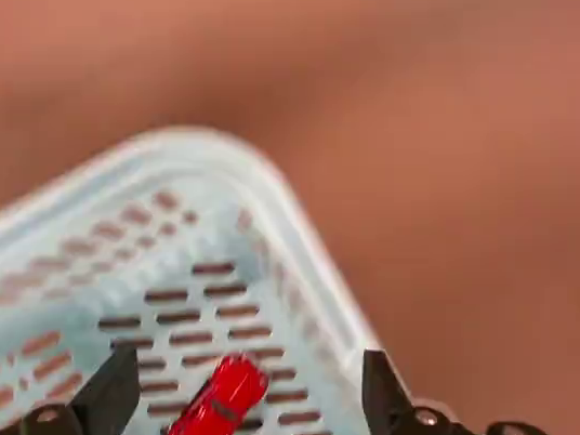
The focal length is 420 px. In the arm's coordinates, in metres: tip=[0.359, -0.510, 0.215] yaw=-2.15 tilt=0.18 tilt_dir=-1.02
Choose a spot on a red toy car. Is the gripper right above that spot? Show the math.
Red toy car: at (206, 425)
Going straight down, the gripper lands at: (250, 289)
Offset right in the picture ≈ -0.037 m
Offset up in the picture ≈ -0.108 m
Picture right, in the arm's axes = (cos(yaw), sin(yaw)) = (cos(-2.15), sin(-2.15)) = (-0.547, -0.837)
Picture up, in the arm's axes = (-sin(yaw), cos(yaw)) = (0.837, -0.547)
Move = offset right × picture right + offset up × picture up = -0.037 × (-0.547, -0.837) + (-0.108) × (0.837, -0.547) = (-0.070, 0.090) m
New position = tip + move = (0.359, -0.510) + (-0.070, 0.090) = (0.289, -0.420) m
Length of the move = √((-0.070)² + 0.090²) = 0.114 m
Lined up (within 0.02 m)? 0.114 ≥ 0.02, so no
